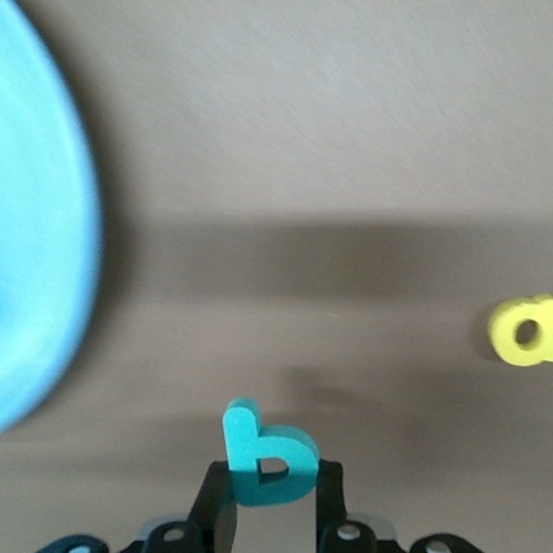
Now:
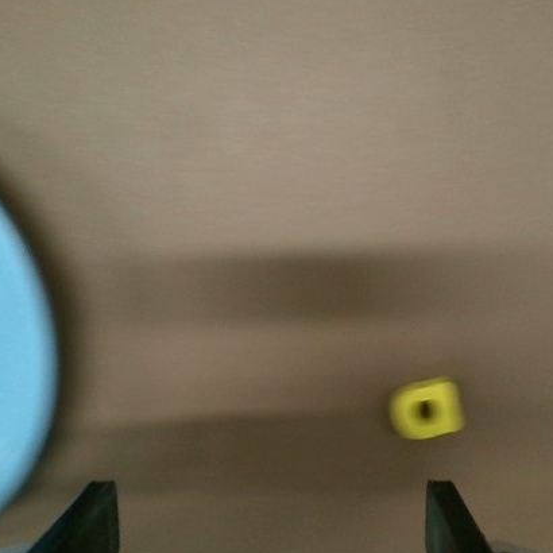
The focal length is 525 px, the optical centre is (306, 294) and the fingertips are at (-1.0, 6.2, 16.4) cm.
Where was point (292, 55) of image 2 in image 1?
out of view
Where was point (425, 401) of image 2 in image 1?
[529, 320]
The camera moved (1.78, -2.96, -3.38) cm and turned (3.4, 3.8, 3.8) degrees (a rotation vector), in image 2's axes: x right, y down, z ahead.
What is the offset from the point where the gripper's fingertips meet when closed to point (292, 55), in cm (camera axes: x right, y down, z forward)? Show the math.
Match in image 1: out of view, so can't triangulate
Estimated depth ≈ 20.6 cm
Right of the camera = (x - centre x) × depth / focal length = (292 - 306) × 20.6 / 525 = -0.5 cm
Down from the camera = (y - centre y) × depth / focal length = (55 - 294) × 20.6 / 525 = -9.4 cm
Offset = (right, down, depth) - fingertips = (-0.5, -9.4, 20.6) - (-1.0, 6.2, 16.4) = (0.5, -15.6, 4.2) cm
Would the fingertips close on that exact spot? no
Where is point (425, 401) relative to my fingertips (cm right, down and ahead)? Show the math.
Match in image 1: (529, 320)
Lens distortion: small
Without the rotation = (529, 320) rotated by (-3.4, -3.8, -3.8) degrees = (492, 337)
Parallax in x = 492 - 425 = 67 px
Pixels from centre = 492 - 306 = 186 px
Depth = (focal length × move right - pixels from centre × move ahead) / parallax = (525 × 1.78 - 186 × (-3.38)) / 67 = (934.5 - (-628.68)) / 67 = 1563.18 / 67 = 23.3 cm
Right of the camera = (x - centre x) × depth / focal length = (425 - 306) × 23.3 / 525 = 5.3 cm
Down from the camera = (y - centre y) × depth / focal length = (401 - 294) × 23.3 / 525 = 4.7 cm
Offset = (right, down, depth) - fingertips = (5.3, 4.7, 23.3) - (-1.0, 6.2, 16.4) = (6.3, -1.5, 6.9) cm
Would the fingertips close on that exact spot? no
